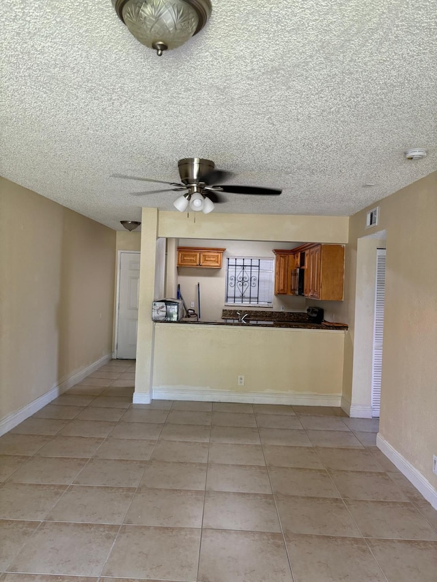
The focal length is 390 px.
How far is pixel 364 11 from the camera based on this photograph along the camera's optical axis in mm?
1286

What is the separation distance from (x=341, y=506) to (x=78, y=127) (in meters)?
3.01

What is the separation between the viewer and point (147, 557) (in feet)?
6.81

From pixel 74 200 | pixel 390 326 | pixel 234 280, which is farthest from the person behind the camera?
pixel 234 280

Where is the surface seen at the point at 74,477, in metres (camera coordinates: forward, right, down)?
(2.91, -1.09, 1.41)

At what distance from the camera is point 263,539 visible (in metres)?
2.26

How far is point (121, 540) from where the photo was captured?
2207 millimetres

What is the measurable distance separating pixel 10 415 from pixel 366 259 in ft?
13.6

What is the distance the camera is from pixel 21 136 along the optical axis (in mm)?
2520

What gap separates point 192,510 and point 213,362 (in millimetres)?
2479

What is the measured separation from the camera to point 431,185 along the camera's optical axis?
292cm

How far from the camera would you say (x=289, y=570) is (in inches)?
79.2

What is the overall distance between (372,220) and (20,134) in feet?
10.9

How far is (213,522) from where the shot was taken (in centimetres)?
241

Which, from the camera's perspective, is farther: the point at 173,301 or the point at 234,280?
the point at 234,280

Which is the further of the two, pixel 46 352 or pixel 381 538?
pixel 46 352

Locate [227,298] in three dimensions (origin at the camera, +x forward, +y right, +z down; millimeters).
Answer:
(7949, 190, 155)

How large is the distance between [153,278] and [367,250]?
2.57m

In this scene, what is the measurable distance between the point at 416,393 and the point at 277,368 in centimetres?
210

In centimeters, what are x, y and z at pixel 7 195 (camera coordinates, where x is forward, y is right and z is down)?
(358, -196, -89)

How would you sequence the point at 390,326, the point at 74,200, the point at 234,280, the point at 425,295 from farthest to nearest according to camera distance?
the point at 234,280
the point at 74,200
the point at 390,326
the point at 425,295

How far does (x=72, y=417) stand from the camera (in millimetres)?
4207

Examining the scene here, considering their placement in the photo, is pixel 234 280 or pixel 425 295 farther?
pixel 234 280
